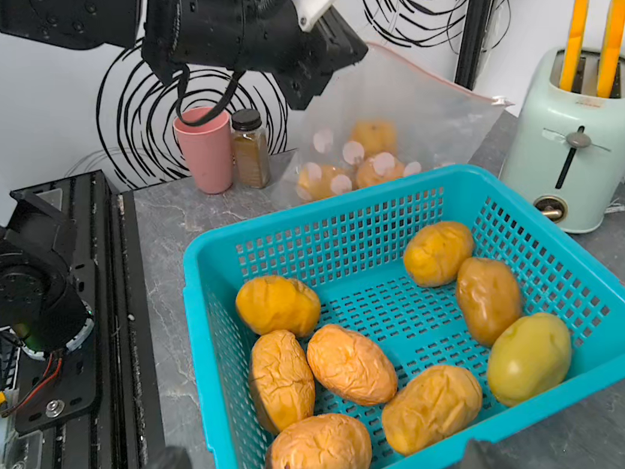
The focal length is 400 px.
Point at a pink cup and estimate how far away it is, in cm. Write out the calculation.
Location: (201, 149)
Edge pixels: (182, 151), (231, 149)
Apparent size = √((231 − 182)² + (151 − 149)²) = 49 px
Real size ≈ 6.9 cm
Depth = focal length × real size / apparent size = 400 × 6.9 / 49 = 56.3 cm
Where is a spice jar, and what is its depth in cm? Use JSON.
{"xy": [249, 149], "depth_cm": 59.2}
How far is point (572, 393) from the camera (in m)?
0.278
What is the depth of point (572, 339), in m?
0.378
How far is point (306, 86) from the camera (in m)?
0.339
